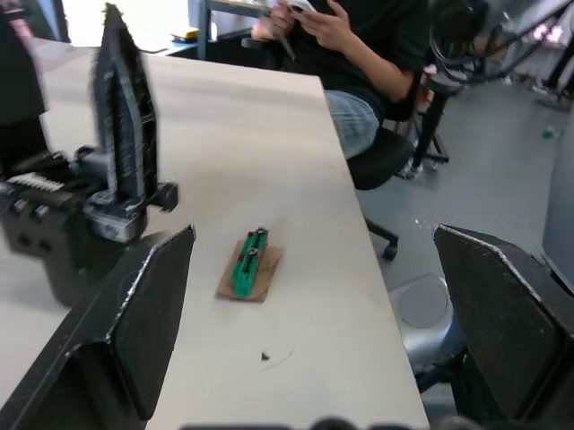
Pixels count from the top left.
> Which would the camera see as farther away: the seated person at <359, 54> or the spot at <354, 255>?
The seated person at <359, 54>.
> what depth is the spot at <124, 304> at
In cm, please. Don't use digits.
Six centimetres.
> The spot at <334, 194> closer than 20 centimetres to the lens? Reply YES or NO.
NO.
> Estimate how far from the lens the spot at <289, 197> is. In cm, please. Don't use digits.
Thirty centimetres.
> How far away does the spot at <497, 269> sit from the point where this was shot in cm? Don't use digits.
Seven centimetres.
> From this vantage point, how far off is the spot at <23, 157> in cm? Don't use digits.
Sixteen centimetres.
> What depth would a depth sensor at the camera report for the spot at <169, 210> in cm? Don't use digits.
Seventeen centimetres.
